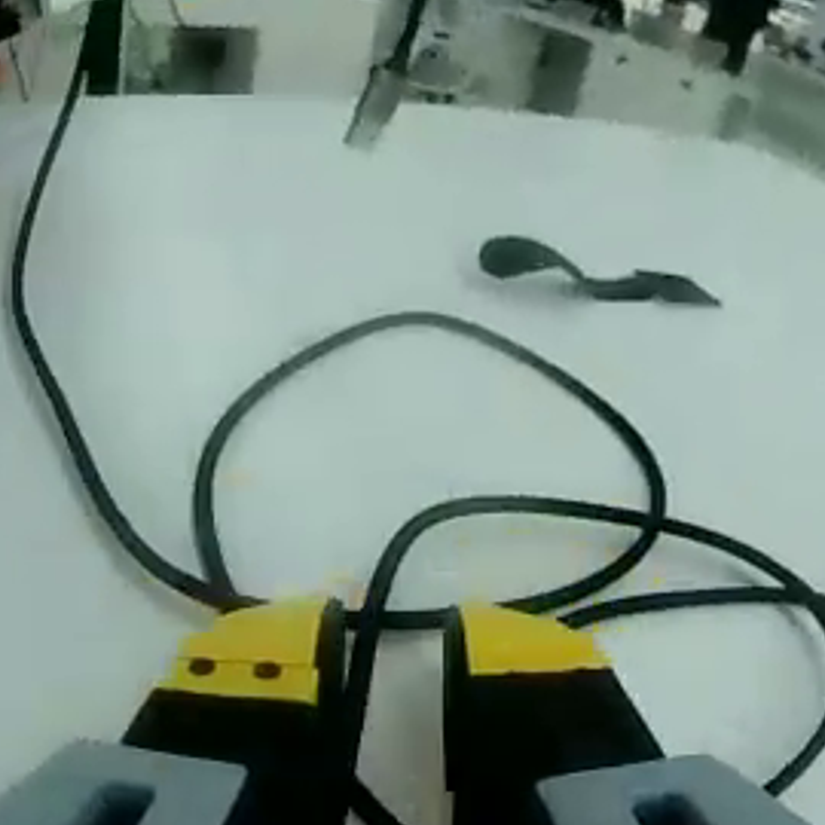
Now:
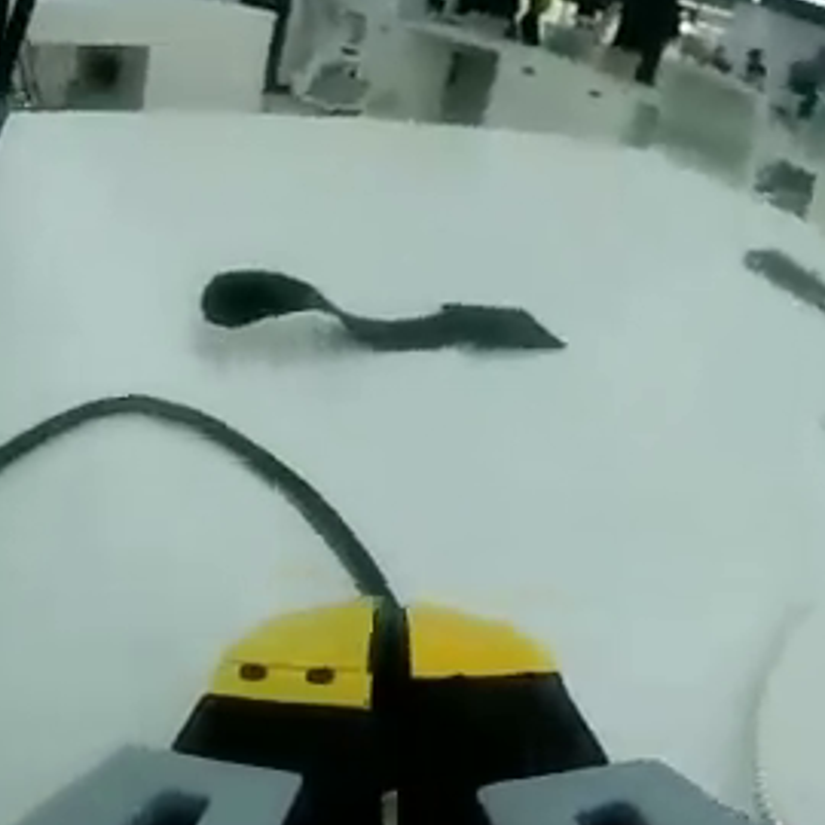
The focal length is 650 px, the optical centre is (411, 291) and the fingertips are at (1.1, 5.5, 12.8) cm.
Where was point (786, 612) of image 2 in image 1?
out of view
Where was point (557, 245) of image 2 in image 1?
[697, 230]
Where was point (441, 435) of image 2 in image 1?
[655, 358]
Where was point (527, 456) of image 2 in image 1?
[711, 376]
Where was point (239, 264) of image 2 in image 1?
[501, 232]
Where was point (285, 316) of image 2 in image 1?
[538, 272]
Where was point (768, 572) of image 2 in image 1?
out of view
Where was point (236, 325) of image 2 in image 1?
[507, 277]
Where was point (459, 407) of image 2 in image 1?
[656, 344]
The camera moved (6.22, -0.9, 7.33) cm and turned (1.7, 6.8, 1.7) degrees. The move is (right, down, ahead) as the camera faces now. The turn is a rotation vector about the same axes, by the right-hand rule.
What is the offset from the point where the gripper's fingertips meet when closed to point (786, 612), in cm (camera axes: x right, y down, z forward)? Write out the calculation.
In image 1: out of view, so can't triangulate
Depth by eye ≈ 13.9 cm
Right of the camera ≈ 10.2 cm
Down from the camera ≈ 8.7 cm
Offset = (right, down, depth) - fingertips = (10.2, 8.7, 13.9) - (1.1, 5.5, 12.8) = (9.1, 3.2, 1.1) cm
Between the fingers? no
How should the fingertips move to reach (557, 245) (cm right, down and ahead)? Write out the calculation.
In image 1: (697, 230)
Lens distortion: too large to triangulate
Depth by eye ≈ 37.0 cm
Right of the camera ≈ 8.5 cm
Down from the camera ≈ -2.6 cm
Offset = (right, down, depth) - fingertips = (8.5, -2.6, 37.0) - (1.1, 5.5, 12.8) = (7.4, -8.1, 24.2) cm
Between the fingers? no
